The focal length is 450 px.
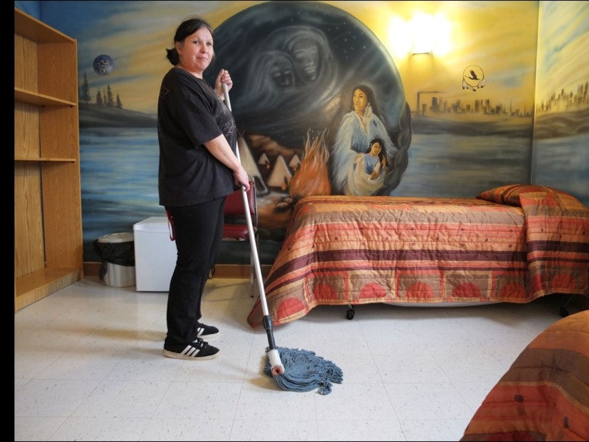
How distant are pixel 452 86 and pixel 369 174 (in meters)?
0.86

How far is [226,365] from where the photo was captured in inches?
71.9

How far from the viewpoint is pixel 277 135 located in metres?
3.22

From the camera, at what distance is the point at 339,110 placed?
321cm

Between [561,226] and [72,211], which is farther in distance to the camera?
[72,211]

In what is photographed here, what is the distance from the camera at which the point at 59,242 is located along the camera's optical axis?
3188mm

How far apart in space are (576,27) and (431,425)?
2595mm

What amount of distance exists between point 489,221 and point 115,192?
8.16ft

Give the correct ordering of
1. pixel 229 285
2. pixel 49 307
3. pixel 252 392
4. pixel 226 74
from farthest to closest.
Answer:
1. pixel 229 285
2. pixel 49 307
3. pixel 226 74
4. pixel 252 392

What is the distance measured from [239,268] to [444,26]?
88.9 inches

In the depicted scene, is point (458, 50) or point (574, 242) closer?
point (574, 242)

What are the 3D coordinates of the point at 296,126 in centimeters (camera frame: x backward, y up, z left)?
(-322, 67, -2)

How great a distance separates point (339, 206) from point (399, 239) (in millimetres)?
373

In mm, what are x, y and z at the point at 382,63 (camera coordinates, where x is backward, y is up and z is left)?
(-3184, 1115, -623)

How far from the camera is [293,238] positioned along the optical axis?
2341 mm

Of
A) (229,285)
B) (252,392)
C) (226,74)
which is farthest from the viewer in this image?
(229,285)

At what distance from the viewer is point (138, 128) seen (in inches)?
126

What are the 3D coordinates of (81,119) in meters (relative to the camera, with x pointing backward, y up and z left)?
(-3.20, 0.71, 1.49)

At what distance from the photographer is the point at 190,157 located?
5.77 ft

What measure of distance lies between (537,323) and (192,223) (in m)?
1.82

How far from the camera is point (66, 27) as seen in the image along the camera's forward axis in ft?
10.3

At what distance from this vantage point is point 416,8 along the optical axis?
10.3 ft

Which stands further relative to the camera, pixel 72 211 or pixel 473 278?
pixel 72 211
